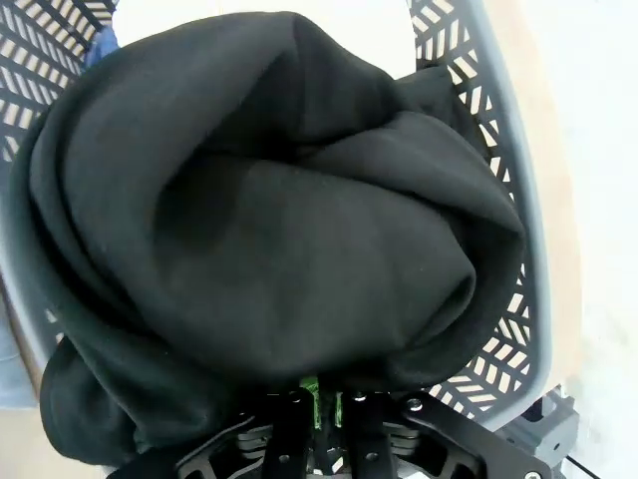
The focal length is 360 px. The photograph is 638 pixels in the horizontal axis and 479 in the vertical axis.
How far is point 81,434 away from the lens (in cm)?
7.4

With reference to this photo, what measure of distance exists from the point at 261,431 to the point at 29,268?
0.071 meters

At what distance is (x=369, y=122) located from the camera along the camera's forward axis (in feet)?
0.359

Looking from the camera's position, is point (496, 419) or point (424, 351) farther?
point (496, 419)

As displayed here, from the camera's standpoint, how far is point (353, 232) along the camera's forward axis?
0.084 meters

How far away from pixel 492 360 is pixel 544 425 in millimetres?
1294

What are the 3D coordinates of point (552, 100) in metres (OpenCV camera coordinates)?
(0.236, -0.143, 0.288)

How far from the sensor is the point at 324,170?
9.5cm

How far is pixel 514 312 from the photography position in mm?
172

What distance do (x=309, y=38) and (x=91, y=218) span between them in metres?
0.069

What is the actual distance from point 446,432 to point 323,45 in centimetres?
11.1

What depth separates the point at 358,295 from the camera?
82mm

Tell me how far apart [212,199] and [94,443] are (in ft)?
0.252

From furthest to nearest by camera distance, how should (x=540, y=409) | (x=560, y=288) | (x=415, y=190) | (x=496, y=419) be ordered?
(x=540, y=409) > (x=560, y=288) > (x=496, y=419) > (x=415, y=190)

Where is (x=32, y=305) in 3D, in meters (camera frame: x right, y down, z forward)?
(-0.104, 0.023, 0.101)

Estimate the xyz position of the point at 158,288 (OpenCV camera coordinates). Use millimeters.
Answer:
(-31, 9, 66)

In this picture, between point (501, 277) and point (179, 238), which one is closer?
point (179, 238)

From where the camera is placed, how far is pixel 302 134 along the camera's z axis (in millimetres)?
96

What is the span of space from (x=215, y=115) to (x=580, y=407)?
2017mm

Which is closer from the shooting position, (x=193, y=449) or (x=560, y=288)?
(x=193, y=449)

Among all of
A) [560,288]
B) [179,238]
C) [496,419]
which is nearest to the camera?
[179,238]

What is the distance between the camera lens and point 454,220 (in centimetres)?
10.1

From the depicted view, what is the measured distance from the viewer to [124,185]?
0.063 meters
